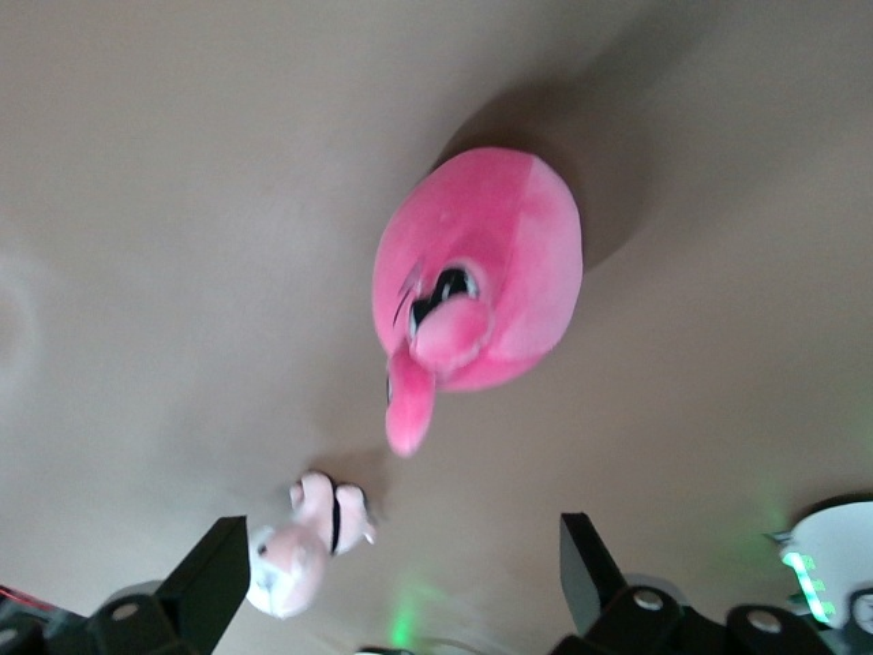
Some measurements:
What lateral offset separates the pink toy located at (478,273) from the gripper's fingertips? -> right: 3.3 centimeters
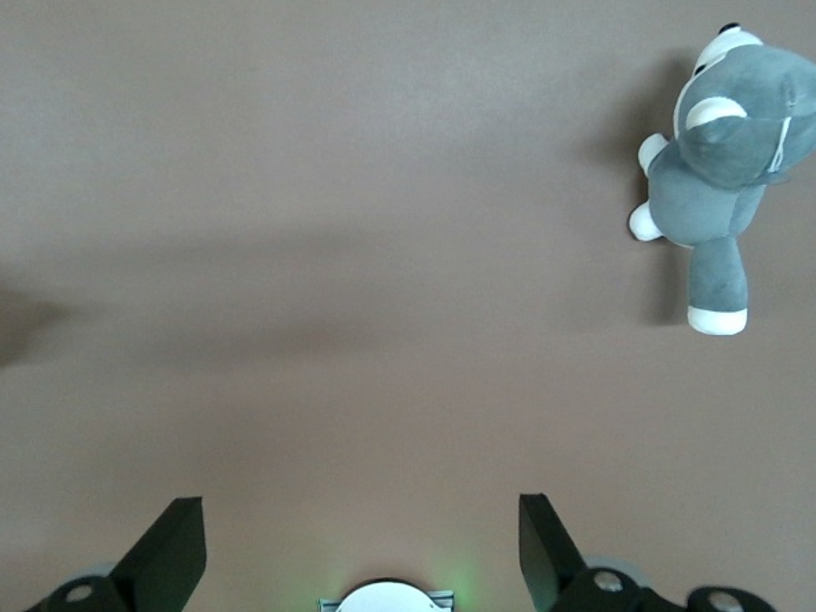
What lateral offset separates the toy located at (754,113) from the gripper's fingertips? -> right: 29.4 centimeters
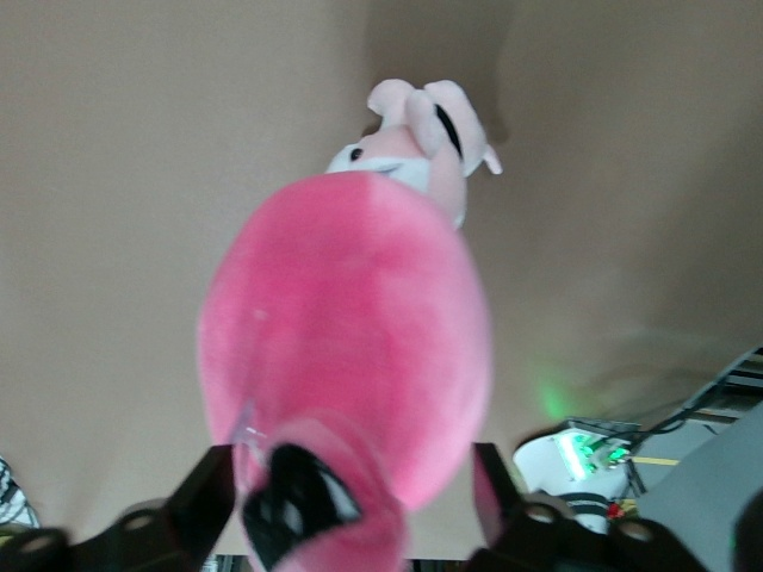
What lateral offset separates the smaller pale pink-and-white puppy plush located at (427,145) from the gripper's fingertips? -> right: 4.4 centimeters
